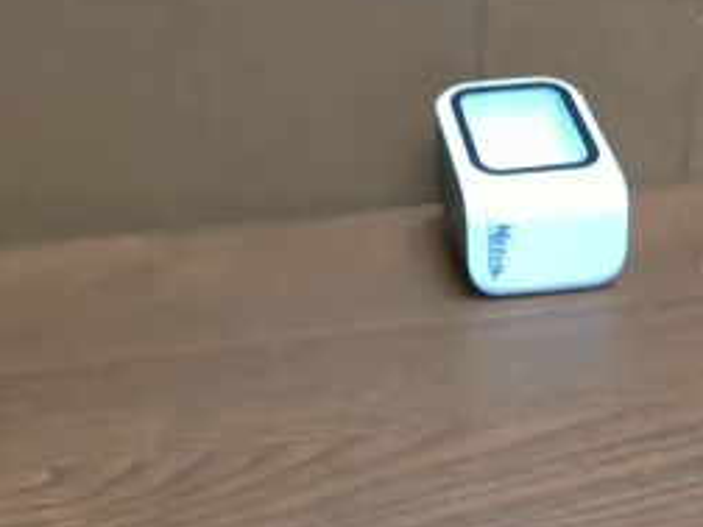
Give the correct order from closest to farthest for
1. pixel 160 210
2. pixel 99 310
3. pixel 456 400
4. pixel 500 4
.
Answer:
pixel 456 400, pixel 99 310, pixel 500 4, pixel 160 210

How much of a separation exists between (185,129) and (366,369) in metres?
0.245

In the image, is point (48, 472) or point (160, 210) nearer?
point (48, 472)

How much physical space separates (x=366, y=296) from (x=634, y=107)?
0.248m

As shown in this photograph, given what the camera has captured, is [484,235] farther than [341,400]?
Yes

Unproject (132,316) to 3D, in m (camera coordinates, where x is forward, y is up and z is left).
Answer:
(0.514, -0.031, 0.126)

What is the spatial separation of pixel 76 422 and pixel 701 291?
33.9 centimetres

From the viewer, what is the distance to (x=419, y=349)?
1.524ft

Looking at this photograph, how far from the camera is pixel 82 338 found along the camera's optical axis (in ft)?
1.618

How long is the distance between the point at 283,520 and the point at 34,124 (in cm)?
36.3

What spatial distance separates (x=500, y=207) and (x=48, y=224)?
0.323 meters

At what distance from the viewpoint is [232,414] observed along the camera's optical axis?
420mm

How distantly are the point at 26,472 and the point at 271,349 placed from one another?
14.0 cm

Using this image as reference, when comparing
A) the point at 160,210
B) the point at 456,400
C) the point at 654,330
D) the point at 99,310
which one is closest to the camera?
the point at 456,400

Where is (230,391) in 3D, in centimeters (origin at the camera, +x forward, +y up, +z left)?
(43.8, -6.3, 6.0)

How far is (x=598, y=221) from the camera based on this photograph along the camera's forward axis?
49.9cm

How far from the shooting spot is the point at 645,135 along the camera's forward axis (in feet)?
2.101

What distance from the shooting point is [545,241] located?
499mm

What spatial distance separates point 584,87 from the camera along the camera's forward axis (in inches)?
24.51

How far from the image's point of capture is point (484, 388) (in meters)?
0.430

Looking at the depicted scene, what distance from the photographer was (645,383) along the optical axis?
1.409 ft

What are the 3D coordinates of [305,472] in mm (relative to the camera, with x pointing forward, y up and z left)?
(379, -89, 20)

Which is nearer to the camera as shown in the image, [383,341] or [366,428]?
[366,428]
